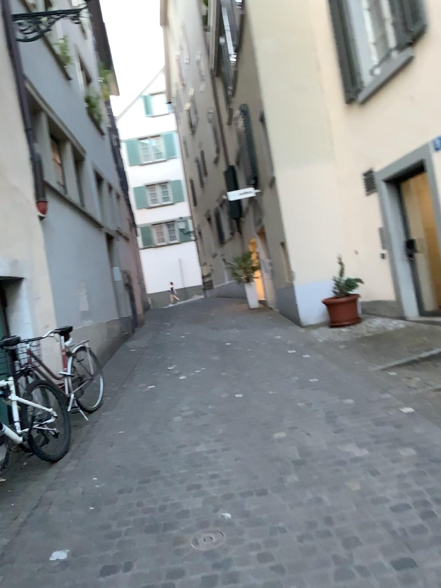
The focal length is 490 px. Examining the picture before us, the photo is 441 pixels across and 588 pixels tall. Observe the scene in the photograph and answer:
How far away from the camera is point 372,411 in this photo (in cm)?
380

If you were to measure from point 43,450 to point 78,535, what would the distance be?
1275mm

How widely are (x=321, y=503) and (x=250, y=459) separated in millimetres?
757

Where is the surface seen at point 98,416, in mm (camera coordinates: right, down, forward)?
(-1207, 1282, 4891)

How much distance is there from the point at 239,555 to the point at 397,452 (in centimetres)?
130

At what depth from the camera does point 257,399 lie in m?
4.57

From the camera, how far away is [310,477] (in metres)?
2.88

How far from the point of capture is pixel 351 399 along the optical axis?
4121 millimetres

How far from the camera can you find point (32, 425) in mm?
3621

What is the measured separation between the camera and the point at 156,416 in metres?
4.59

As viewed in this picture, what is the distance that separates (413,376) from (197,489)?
8.11 feet

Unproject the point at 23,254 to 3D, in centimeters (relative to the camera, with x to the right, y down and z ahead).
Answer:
(-188, -31, 468)

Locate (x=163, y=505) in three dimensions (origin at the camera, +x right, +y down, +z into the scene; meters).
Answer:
(-0.33, 1.26, 2.83)

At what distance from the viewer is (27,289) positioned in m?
4.72

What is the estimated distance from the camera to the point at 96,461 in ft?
12.0

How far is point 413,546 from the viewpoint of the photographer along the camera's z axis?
7.00ft
